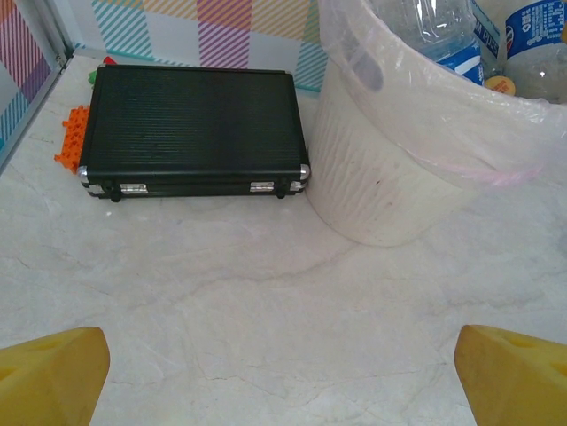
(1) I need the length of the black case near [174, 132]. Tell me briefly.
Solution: About 29.1 centimeters.
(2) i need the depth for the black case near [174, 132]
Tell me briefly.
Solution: Depth: 47.3 centimeters.
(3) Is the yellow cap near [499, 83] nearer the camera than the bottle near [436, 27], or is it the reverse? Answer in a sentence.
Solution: The bottle is the nearer one.
